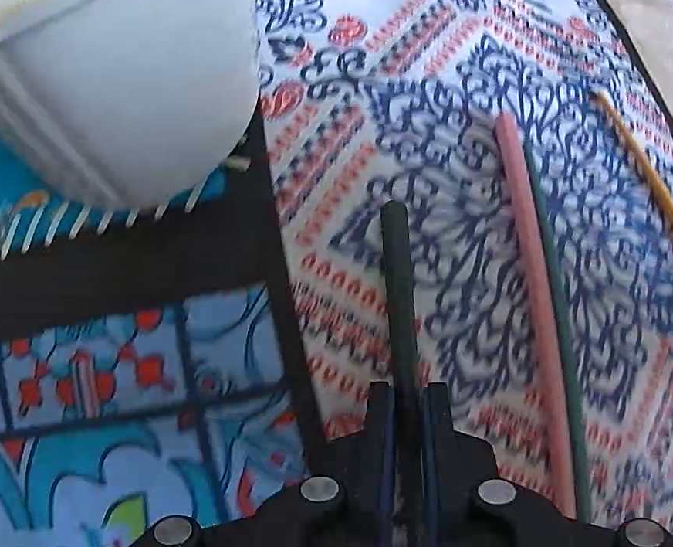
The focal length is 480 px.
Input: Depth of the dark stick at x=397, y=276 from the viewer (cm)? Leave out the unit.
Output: 13.7
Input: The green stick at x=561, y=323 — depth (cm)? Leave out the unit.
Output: 13.4
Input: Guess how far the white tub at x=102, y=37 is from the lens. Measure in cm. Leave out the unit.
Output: 7.2
